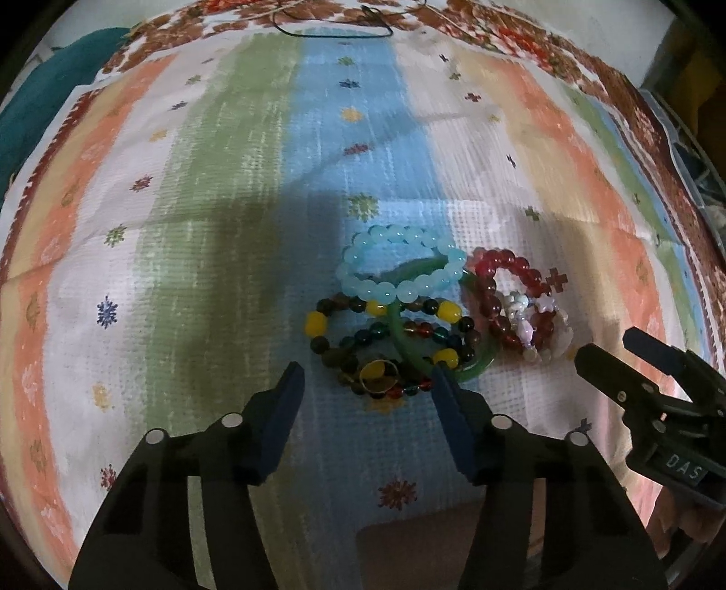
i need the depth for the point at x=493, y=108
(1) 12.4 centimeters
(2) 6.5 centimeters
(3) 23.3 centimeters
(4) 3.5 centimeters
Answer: (3)
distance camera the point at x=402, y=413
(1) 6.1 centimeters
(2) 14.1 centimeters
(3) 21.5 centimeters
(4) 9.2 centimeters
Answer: (2)
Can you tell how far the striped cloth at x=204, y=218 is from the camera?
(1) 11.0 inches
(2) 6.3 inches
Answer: (2)
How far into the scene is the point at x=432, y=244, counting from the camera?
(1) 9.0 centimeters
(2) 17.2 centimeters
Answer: (2)
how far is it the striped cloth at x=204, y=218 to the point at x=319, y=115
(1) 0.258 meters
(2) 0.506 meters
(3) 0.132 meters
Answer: (3)
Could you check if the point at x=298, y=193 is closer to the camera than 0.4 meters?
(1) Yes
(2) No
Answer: (1)
